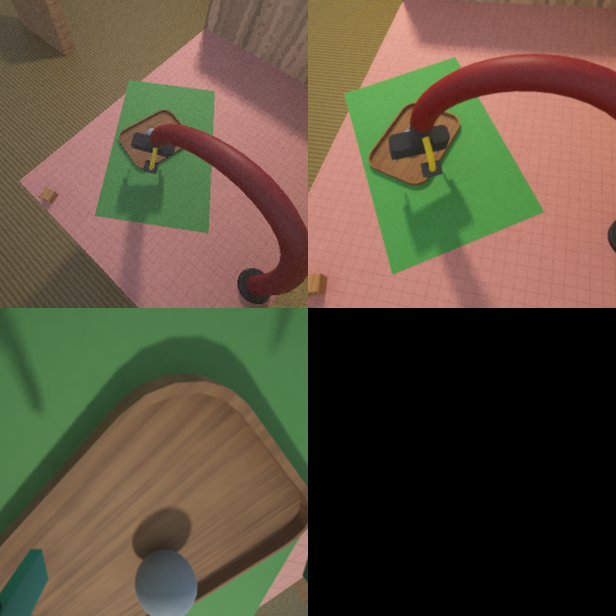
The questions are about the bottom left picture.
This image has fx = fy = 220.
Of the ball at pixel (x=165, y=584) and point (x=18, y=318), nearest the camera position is point (x=18, y=318).
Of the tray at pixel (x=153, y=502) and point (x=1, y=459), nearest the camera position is point (x=1, y=459).
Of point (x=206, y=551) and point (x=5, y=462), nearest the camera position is point (x=5, y=462).
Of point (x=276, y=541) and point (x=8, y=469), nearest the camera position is point (x=8, y=469).
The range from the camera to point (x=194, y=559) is 0.18 metres.
